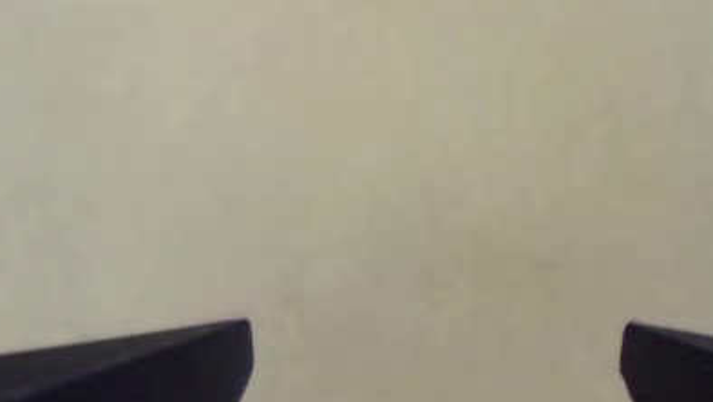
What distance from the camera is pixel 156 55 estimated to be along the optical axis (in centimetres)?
34.1

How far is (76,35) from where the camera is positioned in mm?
335

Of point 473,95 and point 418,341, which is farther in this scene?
point 473,95

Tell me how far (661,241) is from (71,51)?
37.9 cm

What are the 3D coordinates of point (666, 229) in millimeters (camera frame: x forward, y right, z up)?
(365, 198, -19)

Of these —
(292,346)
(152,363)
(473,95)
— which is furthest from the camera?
(473,95)

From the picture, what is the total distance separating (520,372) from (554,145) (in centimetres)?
13.9

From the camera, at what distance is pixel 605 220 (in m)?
0.36

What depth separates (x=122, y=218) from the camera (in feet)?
1.02

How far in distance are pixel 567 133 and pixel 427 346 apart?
160 millimetres

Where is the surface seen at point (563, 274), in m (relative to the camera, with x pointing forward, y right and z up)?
(0.344, 0.118, -0.043)

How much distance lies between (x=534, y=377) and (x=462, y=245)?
84 mm

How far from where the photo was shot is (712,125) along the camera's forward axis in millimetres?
397

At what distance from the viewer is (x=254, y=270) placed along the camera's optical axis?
0.32m

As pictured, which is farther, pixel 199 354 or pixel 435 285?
pixel 435 285

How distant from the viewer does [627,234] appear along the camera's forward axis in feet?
1.18

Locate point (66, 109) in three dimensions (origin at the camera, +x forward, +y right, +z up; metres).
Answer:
(0.323, -0.165, 0.049)

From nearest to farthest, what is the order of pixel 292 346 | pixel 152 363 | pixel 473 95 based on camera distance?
1. pixel 152 363
2. pixel 292 346
3. pixel 473 95

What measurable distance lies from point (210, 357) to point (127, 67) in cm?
28.3

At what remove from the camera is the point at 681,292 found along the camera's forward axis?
0.35 m

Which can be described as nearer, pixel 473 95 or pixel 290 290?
pixel 290 290

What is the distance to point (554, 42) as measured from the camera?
391 millimetres

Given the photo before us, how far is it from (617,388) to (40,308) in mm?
321
